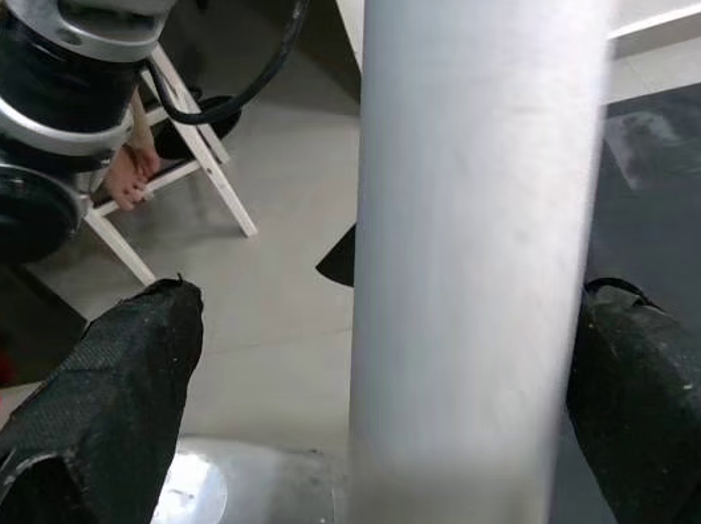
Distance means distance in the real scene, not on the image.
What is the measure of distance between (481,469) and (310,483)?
14.86 inches

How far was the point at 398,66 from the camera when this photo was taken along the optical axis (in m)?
0.072

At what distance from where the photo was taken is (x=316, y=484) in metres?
0.428

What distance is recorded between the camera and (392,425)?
0.080 meters

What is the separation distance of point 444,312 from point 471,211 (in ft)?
0.047

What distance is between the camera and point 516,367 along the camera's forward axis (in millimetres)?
76

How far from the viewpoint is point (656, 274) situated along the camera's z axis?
0.797 ft

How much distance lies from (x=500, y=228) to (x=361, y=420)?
3.7 centimetres

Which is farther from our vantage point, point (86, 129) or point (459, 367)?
point (86, 129)

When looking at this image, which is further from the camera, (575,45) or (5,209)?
(5,209)

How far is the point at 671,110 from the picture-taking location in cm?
29.7

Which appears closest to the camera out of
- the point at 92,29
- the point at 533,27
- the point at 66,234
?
the point at 533,27

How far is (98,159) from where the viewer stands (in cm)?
26.2

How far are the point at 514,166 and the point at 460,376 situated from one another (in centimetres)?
2.9

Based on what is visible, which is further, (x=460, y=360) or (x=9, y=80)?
(x=9, y=80)

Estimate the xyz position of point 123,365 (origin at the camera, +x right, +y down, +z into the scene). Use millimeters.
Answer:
(-30, 14, 70)

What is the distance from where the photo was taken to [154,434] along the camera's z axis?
7.8 cm

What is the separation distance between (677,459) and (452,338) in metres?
0.030

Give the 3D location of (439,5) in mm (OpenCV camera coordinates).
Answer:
(11, -33, 68)

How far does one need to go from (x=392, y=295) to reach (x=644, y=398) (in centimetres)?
3.5

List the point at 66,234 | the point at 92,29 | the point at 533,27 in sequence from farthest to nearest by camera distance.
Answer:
1. the point at 66,234
2. the point at 92,29
3. the point at 533,27

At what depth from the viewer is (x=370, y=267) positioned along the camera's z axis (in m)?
0.080

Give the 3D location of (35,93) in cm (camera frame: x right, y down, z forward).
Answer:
(-13.8, -7.4, 22.4)
